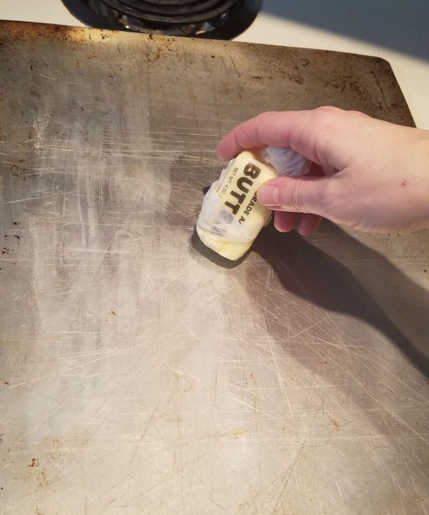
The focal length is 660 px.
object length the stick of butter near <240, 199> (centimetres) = 8.5
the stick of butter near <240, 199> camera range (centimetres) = 45.5
